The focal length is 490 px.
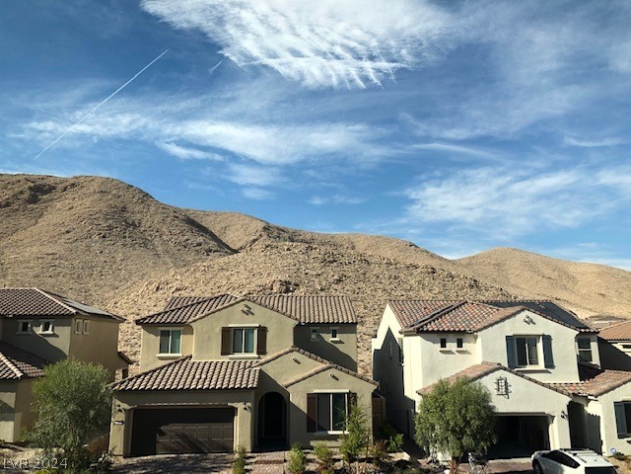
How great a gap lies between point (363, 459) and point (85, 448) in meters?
11.7

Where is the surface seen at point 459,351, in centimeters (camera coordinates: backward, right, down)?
(-2519, 736, 580)

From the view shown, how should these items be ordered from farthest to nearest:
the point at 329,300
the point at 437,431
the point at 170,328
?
the point at 329,300, the point at 170,328, the point at 437,431

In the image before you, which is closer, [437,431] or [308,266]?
[437,431]

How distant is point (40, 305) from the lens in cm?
2975

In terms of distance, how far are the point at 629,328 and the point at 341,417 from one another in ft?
69.9

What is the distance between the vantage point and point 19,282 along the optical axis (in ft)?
228

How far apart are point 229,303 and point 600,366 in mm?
22896

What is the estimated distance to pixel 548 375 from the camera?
24.5 m

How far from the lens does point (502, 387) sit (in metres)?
22.5

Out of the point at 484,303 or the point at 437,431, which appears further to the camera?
the point at 484,303

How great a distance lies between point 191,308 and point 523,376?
1851 cm

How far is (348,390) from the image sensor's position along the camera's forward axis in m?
23.8

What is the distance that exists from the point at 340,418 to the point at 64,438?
1185 centimetres

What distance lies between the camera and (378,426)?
2527 cm

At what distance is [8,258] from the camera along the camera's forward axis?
258ft

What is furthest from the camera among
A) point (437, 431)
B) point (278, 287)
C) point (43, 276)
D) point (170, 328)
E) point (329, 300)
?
point (43, 276)

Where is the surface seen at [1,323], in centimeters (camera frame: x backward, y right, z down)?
(-2839, -1803, 495)

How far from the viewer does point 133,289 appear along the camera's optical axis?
70.5 meters

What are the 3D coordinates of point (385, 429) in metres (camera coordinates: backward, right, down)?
(-25.05, 3.52, 9.72)

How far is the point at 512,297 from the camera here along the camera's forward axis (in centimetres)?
7369

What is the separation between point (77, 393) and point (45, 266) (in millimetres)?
63524

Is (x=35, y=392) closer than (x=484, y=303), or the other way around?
(x=35, y=392)
